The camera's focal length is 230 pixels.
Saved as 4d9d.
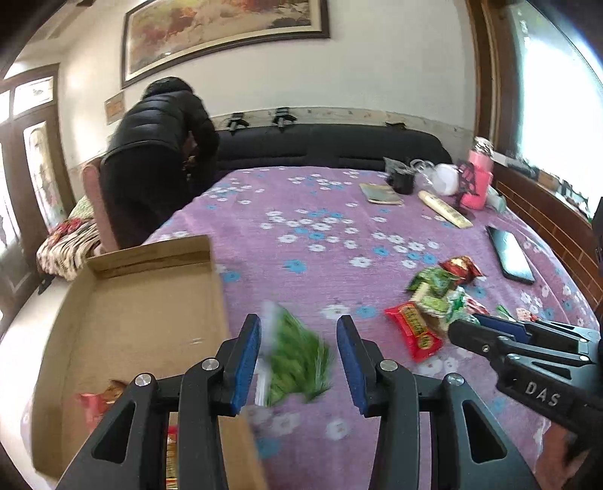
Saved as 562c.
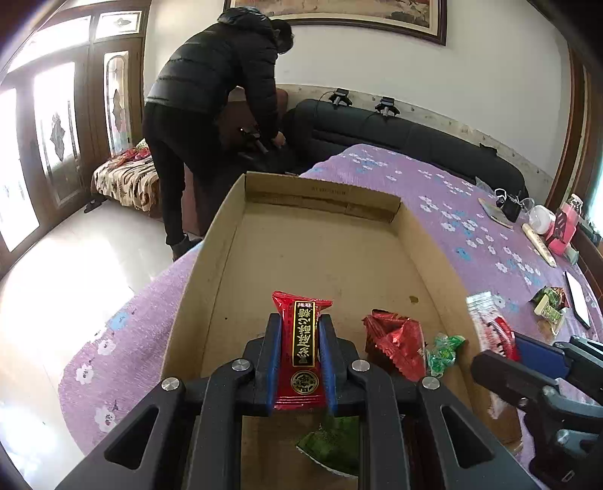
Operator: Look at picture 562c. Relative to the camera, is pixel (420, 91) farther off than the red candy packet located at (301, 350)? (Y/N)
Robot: Y
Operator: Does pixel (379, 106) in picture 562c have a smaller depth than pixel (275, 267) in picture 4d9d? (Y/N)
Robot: N
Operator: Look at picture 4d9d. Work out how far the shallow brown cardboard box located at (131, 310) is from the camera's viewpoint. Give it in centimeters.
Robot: 21.6 cm
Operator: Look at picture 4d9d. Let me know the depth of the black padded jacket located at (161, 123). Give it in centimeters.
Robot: 68.2 cm
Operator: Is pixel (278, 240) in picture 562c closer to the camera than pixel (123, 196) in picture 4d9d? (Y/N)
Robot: Y
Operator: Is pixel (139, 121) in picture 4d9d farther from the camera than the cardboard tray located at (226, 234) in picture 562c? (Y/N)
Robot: Y
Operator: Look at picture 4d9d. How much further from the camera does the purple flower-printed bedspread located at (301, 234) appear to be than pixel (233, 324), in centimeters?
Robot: 13.7 cm
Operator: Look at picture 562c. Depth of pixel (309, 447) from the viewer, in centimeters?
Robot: 9.4 cm
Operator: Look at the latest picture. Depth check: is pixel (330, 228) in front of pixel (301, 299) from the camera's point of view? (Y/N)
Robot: N
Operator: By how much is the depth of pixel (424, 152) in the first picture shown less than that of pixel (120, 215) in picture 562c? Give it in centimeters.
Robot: 22.0 cm
